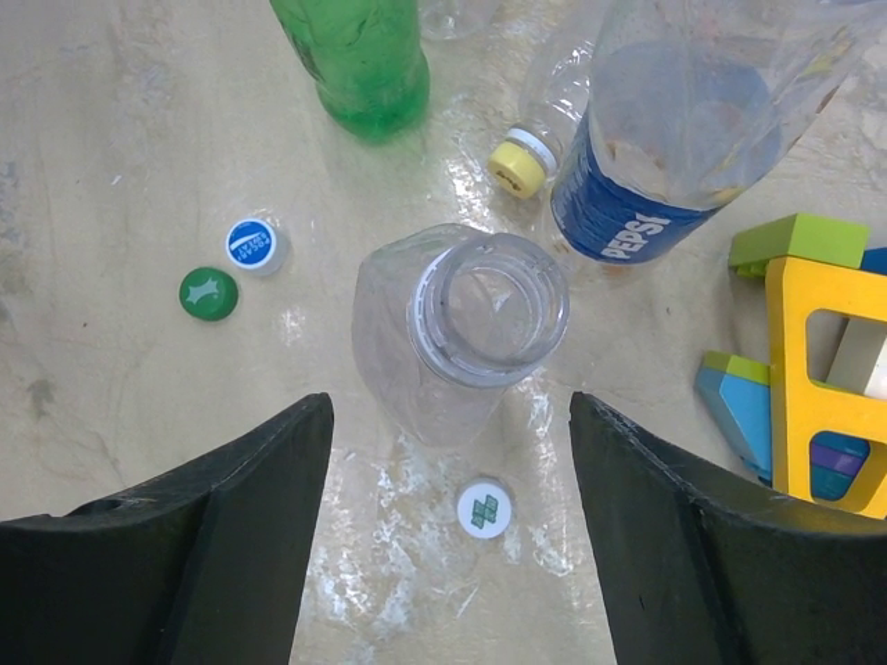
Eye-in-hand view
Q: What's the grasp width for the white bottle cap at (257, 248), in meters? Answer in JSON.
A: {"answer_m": 0.032}
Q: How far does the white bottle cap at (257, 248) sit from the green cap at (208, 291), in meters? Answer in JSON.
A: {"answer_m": 0.036}
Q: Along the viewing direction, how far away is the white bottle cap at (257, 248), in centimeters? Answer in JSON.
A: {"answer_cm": 29.9}
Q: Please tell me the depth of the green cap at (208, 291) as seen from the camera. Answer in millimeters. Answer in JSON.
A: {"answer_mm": 299}
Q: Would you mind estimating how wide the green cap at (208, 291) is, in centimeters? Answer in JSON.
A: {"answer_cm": 3.1}
